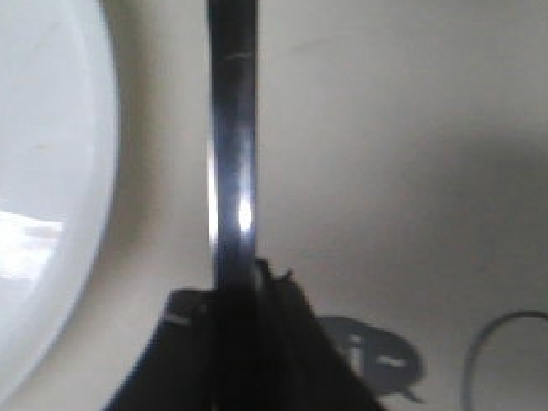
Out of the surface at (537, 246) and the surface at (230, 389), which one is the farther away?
The surface at (537, 246).

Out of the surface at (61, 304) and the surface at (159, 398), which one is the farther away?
The surface at (61, 304).

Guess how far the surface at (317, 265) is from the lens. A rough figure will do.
21 centimeters.

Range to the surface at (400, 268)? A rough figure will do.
20 centimeters.

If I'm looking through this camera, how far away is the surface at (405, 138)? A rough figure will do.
20 centimeters.

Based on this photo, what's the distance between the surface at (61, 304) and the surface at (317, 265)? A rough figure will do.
6 centimeters.

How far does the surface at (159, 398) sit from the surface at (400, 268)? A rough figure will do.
13 centimeters.

